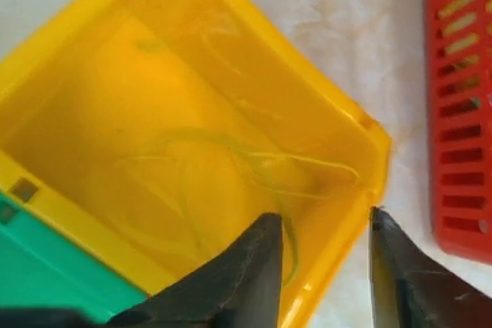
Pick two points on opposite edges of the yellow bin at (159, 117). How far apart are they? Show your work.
True size: about 17.3 cm
Edges: (43, 27), (352, 243)
Apparent size = sqrt((352 - 43)^2 + (243 - 27)^2) = 377 px
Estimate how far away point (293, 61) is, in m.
0.227
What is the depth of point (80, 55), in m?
0.230
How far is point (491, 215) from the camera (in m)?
0.292
